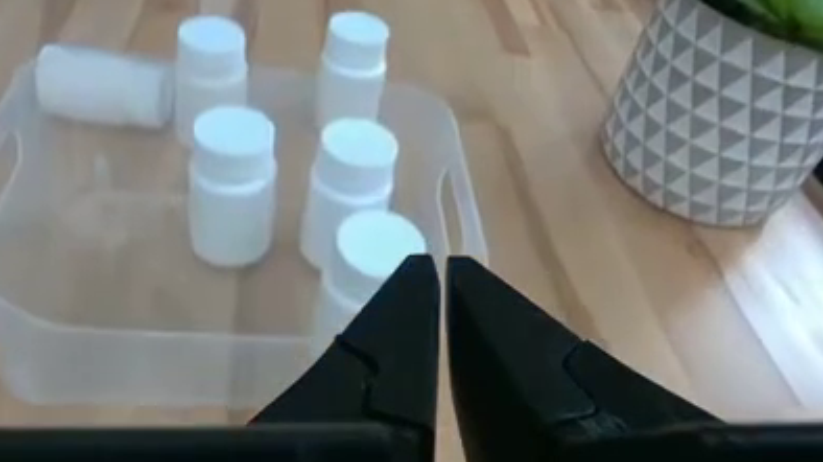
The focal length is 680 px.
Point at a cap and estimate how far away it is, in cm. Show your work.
Location: (360, 32)
Endpoints: (328, 35), (386, 45)
Size in pixels = √((386 - 328)² + (45 - 35)²) = 59 px
Real size ≈ 3.3 cm
Distance from the camera = focal length × real size / size in pixels = 680 × 3.3 / 59 = 38.0 cm
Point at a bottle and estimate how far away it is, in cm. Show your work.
Location: (234, 168)
Endpoints: (191, 187), (274, 187)
Size in pixels = 274 - 191 = 83 px
Real size ≈ 3.7 cm
Distance from the camera = focal length × real size / size in pixels = 680 × 3.7 / 83 = 30.3 cm
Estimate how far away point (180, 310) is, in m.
0.31
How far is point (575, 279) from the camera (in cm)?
37.5
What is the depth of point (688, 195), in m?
0.42
